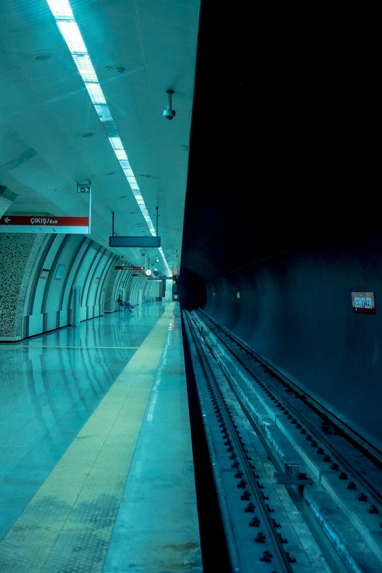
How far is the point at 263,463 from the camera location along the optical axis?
16.9 feet

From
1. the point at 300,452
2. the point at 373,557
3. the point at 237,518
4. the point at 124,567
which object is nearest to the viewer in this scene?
the point at 124,567

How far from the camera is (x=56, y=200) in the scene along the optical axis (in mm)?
9445

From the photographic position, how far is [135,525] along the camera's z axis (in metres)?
2.60

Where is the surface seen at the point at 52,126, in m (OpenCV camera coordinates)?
(-2.01, -2.33, 6.04)

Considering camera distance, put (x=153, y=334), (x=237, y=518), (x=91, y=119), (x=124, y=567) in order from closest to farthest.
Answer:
(x=124, y=567)
(x=237, y=518)
(x=91, y=119)
(x=153, y=334)

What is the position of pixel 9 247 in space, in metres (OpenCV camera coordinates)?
(-4.95, -1.07, 11.33)

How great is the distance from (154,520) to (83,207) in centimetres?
938

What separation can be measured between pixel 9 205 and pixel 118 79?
4.82m

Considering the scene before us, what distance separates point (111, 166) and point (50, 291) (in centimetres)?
755

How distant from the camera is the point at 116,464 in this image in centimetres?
361

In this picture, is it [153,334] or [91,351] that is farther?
[153,334]

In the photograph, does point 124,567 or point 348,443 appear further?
point 348,443

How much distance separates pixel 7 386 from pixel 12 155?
3721 mm

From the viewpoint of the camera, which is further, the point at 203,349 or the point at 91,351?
the point at 203,349

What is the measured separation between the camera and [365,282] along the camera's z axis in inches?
233

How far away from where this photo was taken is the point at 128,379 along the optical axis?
7207mm

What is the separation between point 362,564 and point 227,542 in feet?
3.35

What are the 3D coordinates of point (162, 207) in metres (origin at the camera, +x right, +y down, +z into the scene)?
(-0.83, -2.29, 11.97)

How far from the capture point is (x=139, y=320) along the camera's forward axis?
21.9 metres

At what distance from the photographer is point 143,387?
6.58m

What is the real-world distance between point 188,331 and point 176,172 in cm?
1385

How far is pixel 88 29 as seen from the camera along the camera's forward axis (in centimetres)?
402
